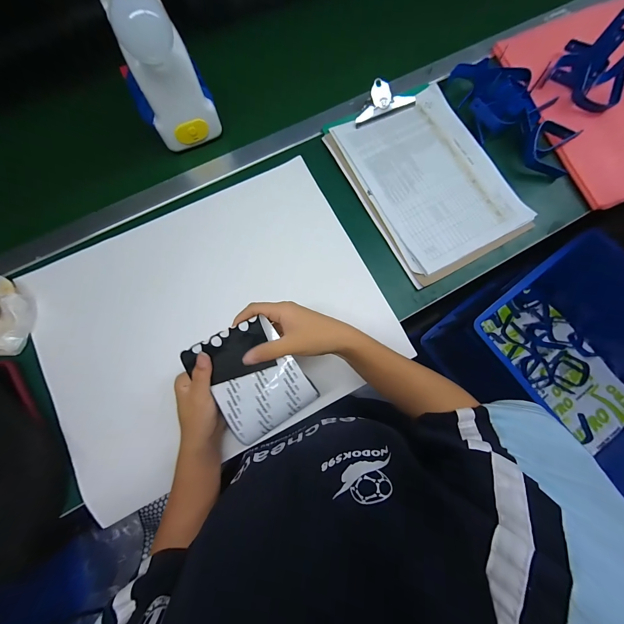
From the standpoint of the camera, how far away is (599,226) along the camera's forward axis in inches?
28.52

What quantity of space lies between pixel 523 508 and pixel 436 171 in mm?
464

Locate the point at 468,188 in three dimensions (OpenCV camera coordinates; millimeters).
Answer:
(259, -203, 450)

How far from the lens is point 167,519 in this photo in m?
0.320

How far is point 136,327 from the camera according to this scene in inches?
17.81

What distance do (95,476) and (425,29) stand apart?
1357 mm

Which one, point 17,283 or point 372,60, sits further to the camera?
point 372,60

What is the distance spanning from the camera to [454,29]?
83.6cm

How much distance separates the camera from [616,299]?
0.742 metres

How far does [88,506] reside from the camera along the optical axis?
348 millimetres

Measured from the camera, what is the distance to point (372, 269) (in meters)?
0.428

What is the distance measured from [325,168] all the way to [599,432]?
101.7 cm

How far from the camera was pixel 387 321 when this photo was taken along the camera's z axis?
413mm

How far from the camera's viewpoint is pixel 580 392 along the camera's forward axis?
787mm

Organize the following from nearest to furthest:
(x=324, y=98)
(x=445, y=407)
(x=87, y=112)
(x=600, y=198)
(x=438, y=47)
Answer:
(x=445, y=407)
(x=600, y=198)
(x=438, y=47)
(x=324, y=98)
(x=87, y=112)

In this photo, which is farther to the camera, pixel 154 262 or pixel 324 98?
pixel 324 98

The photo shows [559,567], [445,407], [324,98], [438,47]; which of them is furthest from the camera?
[324,98]

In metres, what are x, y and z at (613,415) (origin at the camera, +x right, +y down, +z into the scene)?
(0.850, 0.291, 0.767)

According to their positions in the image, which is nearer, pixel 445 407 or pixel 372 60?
pixel 445 407

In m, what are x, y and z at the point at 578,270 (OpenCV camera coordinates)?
(0.772, -0.119, 0.788)

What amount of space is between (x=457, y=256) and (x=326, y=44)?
0.968 metres

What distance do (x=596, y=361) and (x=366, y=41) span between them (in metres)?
1.225

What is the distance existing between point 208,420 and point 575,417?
997 mm
